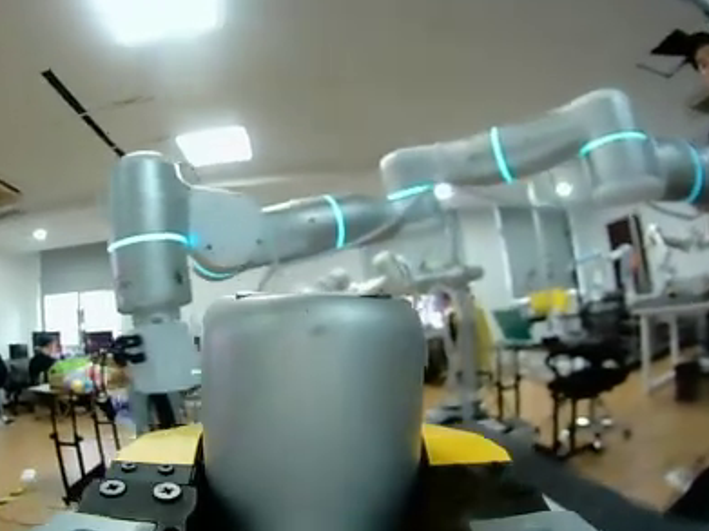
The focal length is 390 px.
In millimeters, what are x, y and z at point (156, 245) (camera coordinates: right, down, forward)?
(-216, -22, 382)

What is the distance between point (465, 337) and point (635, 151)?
6.003 ft

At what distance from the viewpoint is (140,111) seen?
2369 mm

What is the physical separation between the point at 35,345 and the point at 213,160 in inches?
148.89

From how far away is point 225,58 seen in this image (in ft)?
6.845

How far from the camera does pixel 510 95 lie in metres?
2.890

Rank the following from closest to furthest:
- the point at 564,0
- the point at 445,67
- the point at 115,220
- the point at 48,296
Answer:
the point at 115,220
the point at 564,0
the point at 445,67
the point at 48,296

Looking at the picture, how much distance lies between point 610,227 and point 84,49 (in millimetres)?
6358

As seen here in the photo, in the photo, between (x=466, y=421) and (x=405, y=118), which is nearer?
(x=466, y=421)

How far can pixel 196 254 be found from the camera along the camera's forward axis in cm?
44.0

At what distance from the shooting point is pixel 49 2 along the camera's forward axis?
1.126 m

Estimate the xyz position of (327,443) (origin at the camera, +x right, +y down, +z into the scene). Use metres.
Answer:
(-0.005, 0.034, 0.068)

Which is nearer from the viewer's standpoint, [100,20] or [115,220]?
[115,220]

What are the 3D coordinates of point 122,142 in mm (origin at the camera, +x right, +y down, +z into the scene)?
(-1932, -1050, 2690)

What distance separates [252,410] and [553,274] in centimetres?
533.8

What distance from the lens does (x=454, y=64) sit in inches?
97.25

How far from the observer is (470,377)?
2144mm

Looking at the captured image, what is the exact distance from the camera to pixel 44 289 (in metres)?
4.115

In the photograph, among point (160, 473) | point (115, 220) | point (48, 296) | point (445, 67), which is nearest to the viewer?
point (160, 473)

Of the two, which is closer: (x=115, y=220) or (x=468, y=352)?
(x=115, y=220)

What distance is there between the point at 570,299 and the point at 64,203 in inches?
251.19

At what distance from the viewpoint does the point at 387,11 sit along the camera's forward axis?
74.94 inches

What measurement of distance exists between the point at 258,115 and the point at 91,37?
1509 millimetres
